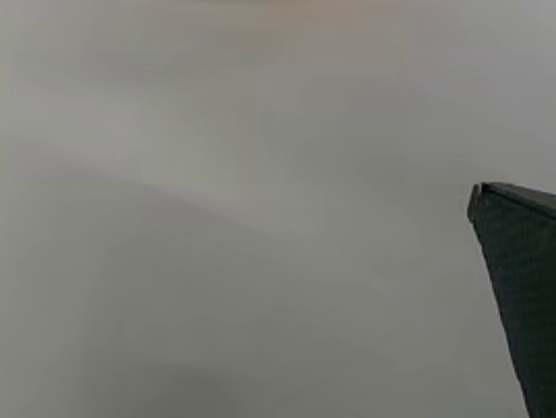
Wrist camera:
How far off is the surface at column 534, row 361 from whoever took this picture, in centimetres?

9.4 cm

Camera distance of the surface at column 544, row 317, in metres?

0.092 m

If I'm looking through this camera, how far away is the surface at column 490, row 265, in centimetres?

10.7 cm

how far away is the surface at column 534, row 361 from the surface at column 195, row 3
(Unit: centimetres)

12.3 cm

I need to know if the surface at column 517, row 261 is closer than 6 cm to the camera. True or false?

false

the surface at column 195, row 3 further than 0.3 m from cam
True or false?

false

